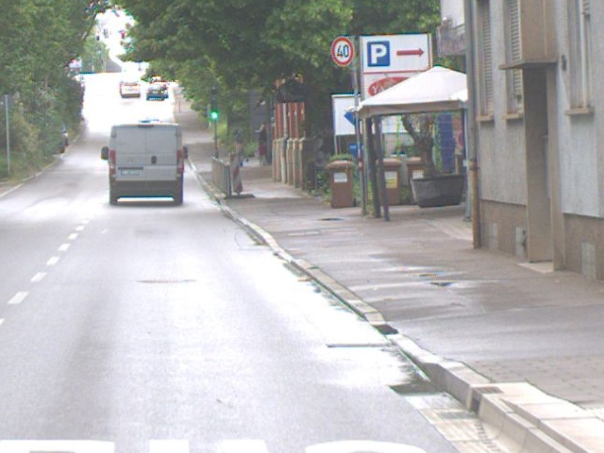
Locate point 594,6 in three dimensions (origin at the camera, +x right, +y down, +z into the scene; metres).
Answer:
(3.03, -2.28, 33.72)

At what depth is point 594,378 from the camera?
745 inches

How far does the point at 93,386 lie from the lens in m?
20.3

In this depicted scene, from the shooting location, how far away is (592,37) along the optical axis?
33894 millimetres

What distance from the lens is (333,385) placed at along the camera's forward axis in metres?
20.6

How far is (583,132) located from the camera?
3461cm

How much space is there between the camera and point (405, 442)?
16900 mm

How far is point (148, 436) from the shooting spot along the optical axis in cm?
1744

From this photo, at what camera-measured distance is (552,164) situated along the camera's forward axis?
37.8m

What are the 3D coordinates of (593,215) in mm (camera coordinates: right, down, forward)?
(3108, -115, 34648)

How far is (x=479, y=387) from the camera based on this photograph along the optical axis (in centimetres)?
2014
